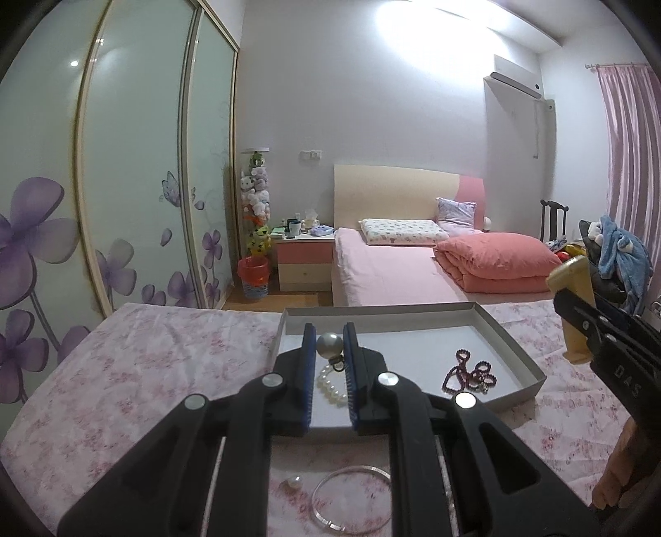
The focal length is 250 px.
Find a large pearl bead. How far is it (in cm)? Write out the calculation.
Pixel: (329, 343)
Endpoints: (329, 332), (329, 359)
Size in the image = 359 - 332 = 27 px
True size ≈ 1.3 cm
Depth = focal length × true size / size in the image = 250 × 1.3 / 27 = 12.0 cm
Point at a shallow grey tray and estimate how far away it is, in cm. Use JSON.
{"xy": [418, 340], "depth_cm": 35.1}
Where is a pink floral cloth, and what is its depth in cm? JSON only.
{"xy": [148, 357], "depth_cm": 28.7}
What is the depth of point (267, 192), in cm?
196.7
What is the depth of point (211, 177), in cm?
159.1
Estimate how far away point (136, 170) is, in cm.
80.8
